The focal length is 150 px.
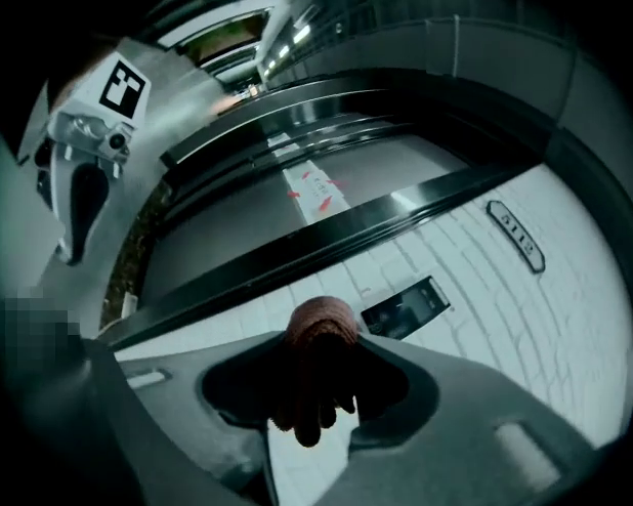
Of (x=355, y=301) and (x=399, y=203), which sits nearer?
(x=355, y=301)

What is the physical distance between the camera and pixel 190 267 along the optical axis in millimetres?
712

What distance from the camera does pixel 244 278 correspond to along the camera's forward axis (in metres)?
0.31

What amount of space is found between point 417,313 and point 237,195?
112.9cm

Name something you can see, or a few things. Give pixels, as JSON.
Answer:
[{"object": "cloth", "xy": [318, 366]}]

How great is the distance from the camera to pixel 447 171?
0.68 meters

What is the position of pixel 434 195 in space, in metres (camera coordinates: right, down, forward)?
(0.303, -0.149, 0.324)

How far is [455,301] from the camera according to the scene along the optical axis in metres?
0.23

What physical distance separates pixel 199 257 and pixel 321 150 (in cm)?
103.9

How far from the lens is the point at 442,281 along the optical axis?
0.856 feet

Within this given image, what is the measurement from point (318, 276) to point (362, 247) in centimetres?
11.4

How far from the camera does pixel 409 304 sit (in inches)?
9.25

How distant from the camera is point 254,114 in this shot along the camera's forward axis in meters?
1.40

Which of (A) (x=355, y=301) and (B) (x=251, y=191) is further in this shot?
(B) (x=251, y=191)

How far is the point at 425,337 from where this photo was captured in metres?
0.22

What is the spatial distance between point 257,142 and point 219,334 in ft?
6.42

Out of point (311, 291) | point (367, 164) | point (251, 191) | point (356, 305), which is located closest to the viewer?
point (356, 305)

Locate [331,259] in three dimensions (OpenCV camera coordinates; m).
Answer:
(0.031, 0.014, 0.323)
